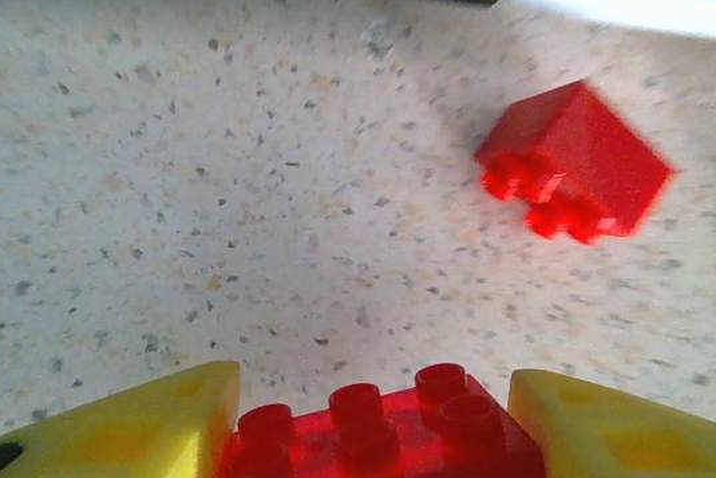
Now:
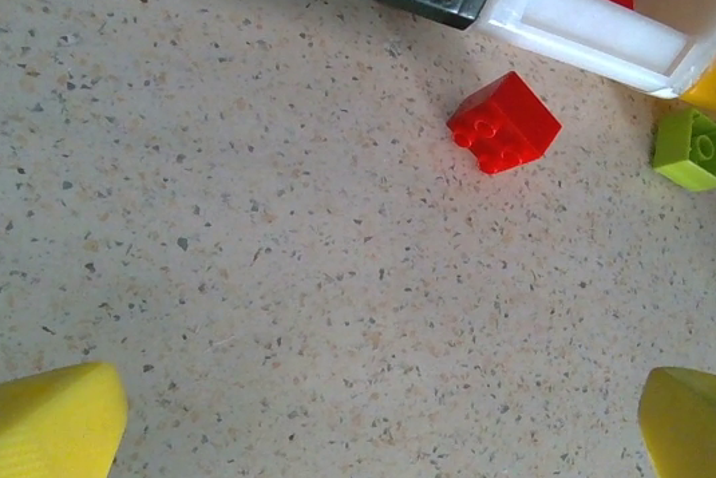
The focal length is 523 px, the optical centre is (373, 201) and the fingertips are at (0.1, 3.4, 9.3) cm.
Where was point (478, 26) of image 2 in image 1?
out of view
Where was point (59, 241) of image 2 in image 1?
out of view
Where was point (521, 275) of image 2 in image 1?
[594, 383]
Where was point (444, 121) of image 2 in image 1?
[469, 152]
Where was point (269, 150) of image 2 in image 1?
[167, 249]
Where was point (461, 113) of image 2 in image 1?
[498, 144]
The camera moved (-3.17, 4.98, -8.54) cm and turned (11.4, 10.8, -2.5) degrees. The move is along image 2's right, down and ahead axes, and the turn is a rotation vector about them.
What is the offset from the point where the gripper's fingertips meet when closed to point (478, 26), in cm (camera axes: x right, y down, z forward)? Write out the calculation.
In image 1: out of view, so can't triangulate
Depth by eye ~ 20.4 cm
Right of the camera = (x - centre x) * depth / focal length = (478 - 373) * 20.4 / 523 = 4.1 cm
Down from the camera = (y - centre y) * depth / focal length = (26 - 201) * 20.4 / 523 = -6.8 cm
Offset = (right, down, depth) - fingertips = (4.1, -6.8, 20.4) - (0.1, 3.4, 9.3) = (4.0, -10.2, 11.1) cm
Between the fingers? no
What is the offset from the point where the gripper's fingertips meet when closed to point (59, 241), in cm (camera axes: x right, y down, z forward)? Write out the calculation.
In image 1: out of view, so can't triangulate
Depth by eye ~ 15.6 cm
Right of the camera = (x - centre x) * depth / focal length = (59 - 373) * 15.6 / 523 = -9.4 cm
Down from the camera = (y - centre y) * depth / focal length = (241 - 201) * 15.6 / 523 = 1.2 cm
Offset = (right, down, depth) - fingertips = (-9.4, 1.2, 15.6) - (0.1, 3.4, 9.3) = (-9.5, -2.2, 6.3) cm
Between the fingers? no
